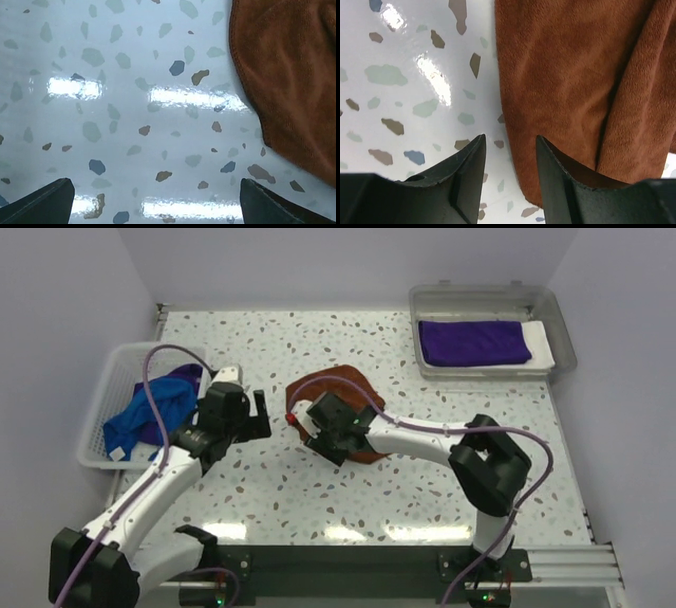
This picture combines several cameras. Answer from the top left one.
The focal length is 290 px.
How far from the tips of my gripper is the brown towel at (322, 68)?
21.2 centimetres
